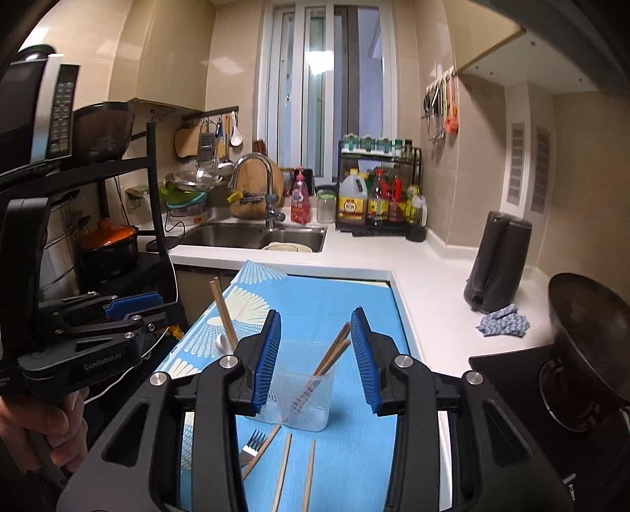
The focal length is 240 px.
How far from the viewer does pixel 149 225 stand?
104.8cm

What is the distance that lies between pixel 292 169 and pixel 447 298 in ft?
3.308

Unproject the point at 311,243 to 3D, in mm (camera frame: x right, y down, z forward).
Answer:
(-15, -68, 1103)

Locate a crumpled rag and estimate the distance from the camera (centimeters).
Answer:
[504,325], 41.0 centimeters

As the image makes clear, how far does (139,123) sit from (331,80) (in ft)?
3.460

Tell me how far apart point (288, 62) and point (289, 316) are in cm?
138.9

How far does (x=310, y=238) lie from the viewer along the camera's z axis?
44.62 inches

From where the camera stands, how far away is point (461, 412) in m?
0.057

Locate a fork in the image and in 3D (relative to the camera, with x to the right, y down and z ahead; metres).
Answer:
[252, 447], at (-0.093, 0.283, 0.270)

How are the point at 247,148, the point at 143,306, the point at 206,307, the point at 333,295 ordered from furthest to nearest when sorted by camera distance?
the point at 247,148 → the point at 206,307 → the point at 333,295 → the point at 143,306

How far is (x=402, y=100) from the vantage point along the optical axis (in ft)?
3.288

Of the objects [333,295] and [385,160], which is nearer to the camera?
[333,295]

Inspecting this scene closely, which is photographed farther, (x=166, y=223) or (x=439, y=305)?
(x=166, y=223)

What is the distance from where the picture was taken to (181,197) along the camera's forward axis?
1080 millimetres

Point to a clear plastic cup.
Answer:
(303, 388)

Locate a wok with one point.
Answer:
(591, 315)

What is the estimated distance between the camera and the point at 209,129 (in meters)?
1.151

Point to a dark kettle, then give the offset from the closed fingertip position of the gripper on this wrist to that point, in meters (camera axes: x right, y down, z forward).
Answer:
(498, 259), offset (0.418, -0.033, 0.306)

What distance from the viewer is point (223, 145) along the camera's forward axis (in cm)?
117.3

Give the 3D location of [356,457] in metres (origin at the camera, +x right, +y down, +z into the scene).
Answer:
(0.062, 0.293, 0.260)

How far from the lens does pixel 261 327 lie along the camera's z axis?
0.540 metres

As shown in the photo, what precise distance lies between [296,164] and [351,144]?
0.391 meters

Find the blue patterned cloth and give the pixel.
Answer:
[347,315]
